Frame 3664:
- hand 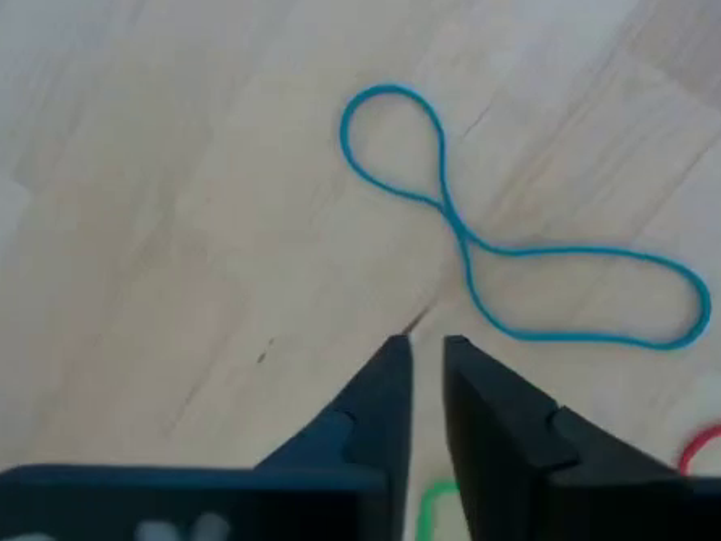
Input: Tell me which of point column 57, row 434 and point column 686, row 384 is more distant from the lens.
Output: point column 57, row 434
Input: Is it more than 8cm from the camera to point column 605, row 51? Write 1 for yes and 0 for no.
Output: 1
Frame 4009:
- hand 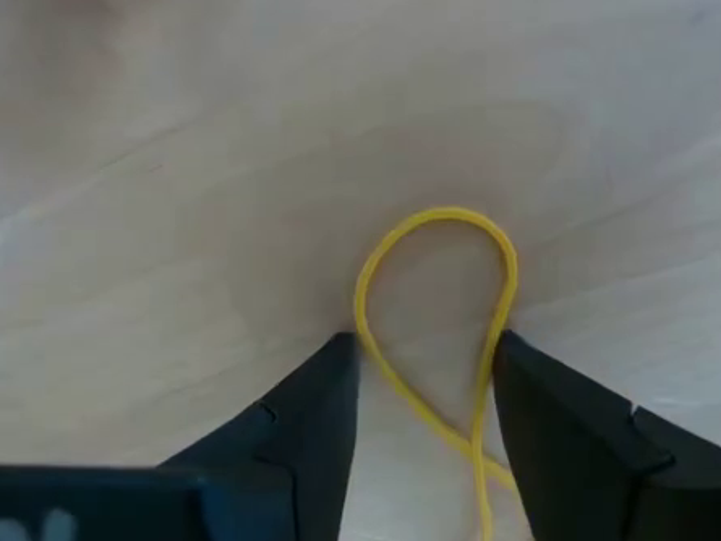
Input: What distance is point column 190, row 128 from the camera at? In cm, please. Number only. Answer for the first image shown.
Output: 18.9
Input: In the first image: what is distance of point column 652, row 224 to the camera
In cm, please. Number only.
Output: 17.6
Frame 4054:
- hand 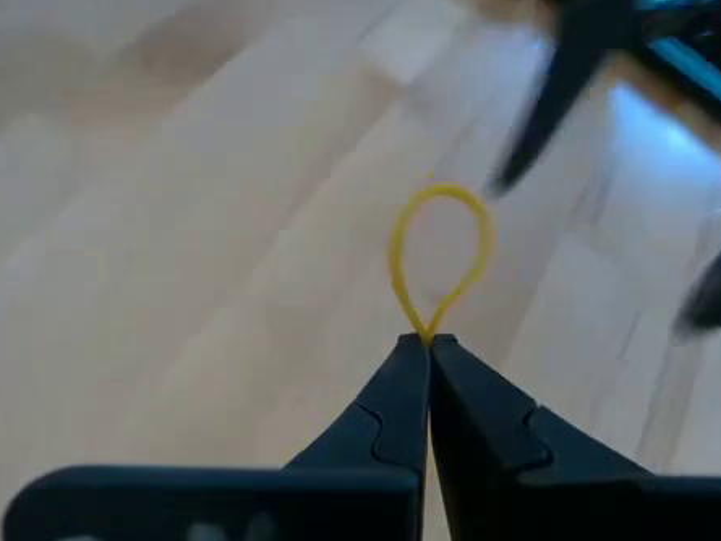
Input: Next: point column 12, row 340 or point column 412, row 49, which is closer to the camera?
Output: point column 12, row 340
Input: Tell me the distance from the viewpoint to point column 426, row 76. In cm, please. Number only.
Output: 36.0
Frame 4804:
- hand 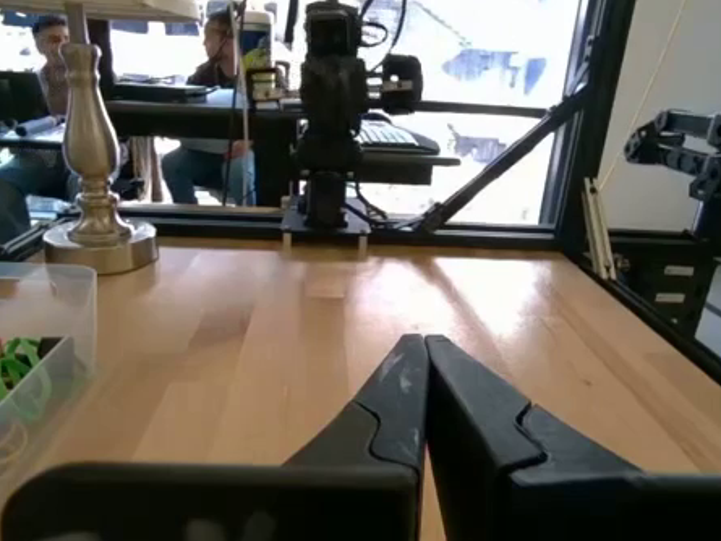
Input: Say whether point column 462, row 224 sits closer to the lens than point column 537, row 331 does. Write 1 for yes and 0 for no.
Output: 0
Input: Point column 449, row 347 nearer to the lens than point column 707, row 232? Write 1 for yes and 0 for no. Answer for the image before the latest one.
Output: 1
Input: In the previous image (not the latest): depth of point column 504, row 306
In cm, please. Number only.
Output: 30.6
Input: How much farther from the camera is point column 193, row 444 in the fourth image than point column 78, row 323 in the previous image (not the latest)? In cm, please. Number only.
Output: 11.0
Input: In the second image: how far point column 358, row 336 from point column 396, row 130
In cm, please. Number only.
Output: 3.7
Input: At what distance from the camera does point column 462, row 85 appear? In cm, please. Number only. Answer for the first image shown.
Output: 17.6
